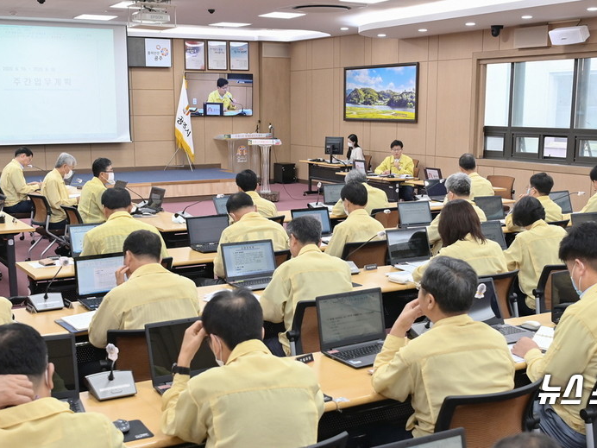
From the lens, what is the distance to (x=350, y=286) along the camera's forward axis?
13.4 feet

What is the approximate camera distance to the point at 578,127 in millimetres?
10407

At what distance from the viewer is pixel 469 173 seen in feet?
27.8

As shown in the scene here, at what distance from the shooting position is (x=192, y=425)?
2.29 metres

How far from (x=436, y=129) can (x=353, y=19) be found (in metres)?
2.35

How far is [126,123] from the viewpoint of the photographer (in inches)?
551

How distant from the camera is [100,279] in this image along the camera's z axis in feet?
14.2

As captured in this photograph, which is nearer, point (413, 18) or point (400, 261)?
point (400, 261)

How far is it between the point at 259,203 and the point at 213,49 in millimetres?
8811

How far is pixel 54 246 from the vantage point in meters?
8.93

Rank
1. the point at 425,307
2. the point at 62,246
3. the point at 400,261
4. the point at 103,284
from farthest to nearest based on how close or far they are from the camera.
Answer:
the point at 62,246 → the point at 400,261 → the point at 103,284 → the point at 425,307

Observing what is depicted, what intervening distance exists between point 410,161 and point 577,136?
8.38 ft

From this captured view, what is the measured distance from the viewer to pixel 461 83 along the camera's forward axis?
11813mm

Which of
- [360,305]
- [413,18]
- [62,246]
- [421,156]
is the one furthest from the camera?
[421,156]

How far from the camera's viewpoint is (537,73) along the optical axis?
11014 millimetres

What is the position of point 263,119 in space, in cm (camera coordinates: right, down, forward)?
(-76, -228, 1573)

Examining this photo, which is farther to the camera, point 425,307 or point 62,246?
point 62,246

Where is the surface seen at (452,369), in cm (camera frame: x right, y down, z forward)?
(55, 51, 256)

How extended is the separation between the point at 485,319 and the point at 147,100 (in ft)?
38.6

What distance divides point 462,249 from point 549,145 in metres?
7.07

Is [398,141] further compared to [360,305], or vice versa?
[398,141]

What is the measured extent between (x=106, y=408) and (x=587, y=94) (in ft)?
30.7

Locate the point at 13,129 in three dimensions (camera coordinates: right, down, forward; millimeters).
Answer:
(-5166, -1704, 13000)
